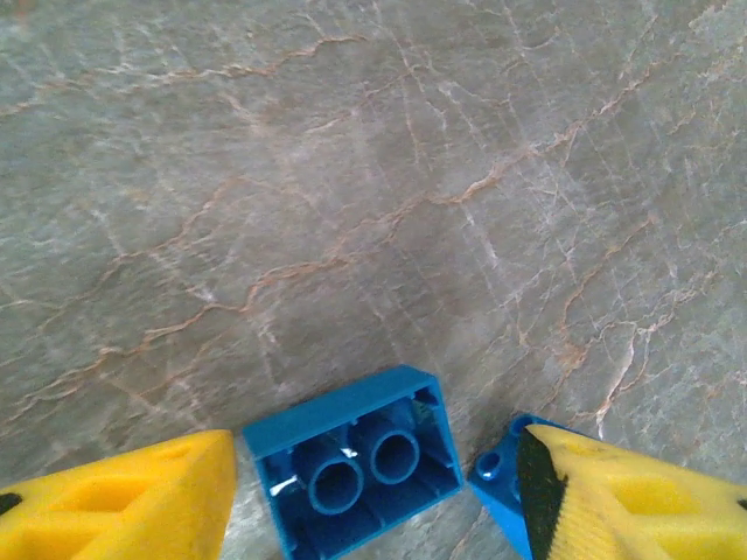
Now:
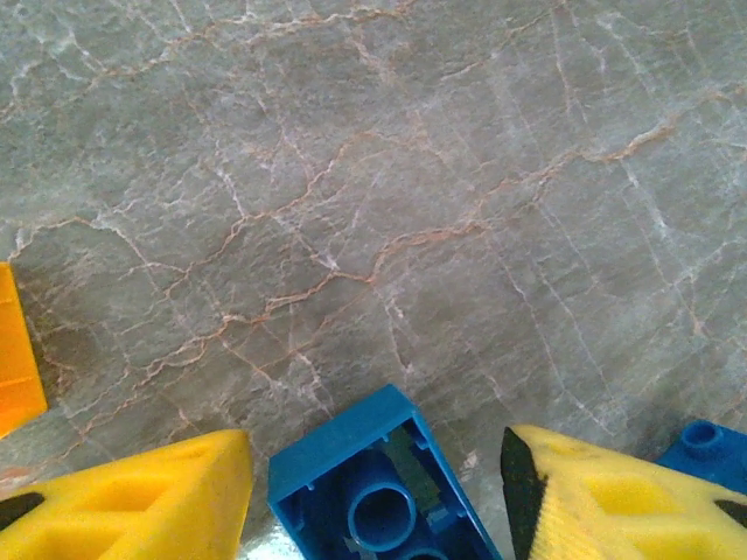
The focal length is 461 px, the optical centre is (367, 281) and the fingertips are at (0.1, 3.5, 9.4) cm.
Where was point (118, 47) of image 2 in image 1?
out of view
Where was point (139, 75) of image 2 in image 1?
[7, 117]
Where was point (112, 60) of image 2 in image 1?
out of view
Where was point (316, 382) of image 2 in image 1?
[195, 404]
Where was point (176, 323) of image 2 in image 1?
[50, 358]
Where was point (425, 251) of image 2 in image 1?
[294, 283]
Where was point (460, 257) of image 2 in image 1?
[326, 287]
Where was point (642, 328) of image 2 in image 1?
[479, 341]
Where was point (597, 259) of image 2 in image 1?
[442, 286]
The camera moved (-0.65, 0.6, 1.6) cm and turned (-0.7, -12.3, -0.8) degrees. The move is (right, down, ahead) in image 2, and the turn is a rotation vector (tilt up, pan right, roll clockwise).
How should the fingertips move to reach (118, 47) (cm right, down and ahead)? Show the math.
Same point in image 1: out of view, so can't triangulate
Depth by eye ~ 9.6 cm
Right of the camera = (x - centre x) * depth / focal length = (118 - 367) * 9.6 / 461 = -5.2 cm
Down from the camera = (y - centre y) * depth / focal length = (47 - 281) * 9.6 / 461 = -4.9 cm
From the fingertips = (right, down, depth) - fingertips = (-5.2, -4.9, 9.6) - (0.1, 3.5, 9.4) = (-5.3, -8.4, 0.2) cm
Between the fingers? no
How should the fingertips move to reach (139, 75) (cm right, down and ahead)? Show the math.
Same point in image 1: (7, 117)
Lens distortion: small
Corrected for the turn = (7, 117) rotated by (0.7, 12.3, 0.8) degrees = (146, 128)
Disparity in y = 128 - 75 = 53 px
Pixels from centre = 128 - 281 = -153 px
Depth = (focal length * move down - pixels from centre * move ahead) / disparity = (461 * 0.6 - (-153) * 1.6) / 53 = (276.6 - (-244.8)) / 53 = 521.4 / 53 = 9.8 cm
Right of the camera = (x - centre x) * depth / focal length = (139 - 367) * 9.8 / 461 = -4.8 cm
Down from the camera = (y - centre y) * depth / focal length = (75 - 281) * 9.8 / 461 = -4.4 cm
From the fingertips = (right, down, depth) - fingertips = (-4.8, -4.4, 9.8) - (0.1, 3.5, 9.4) = (-4.9, -7.9, 0.4) cm
Between the fingers? no
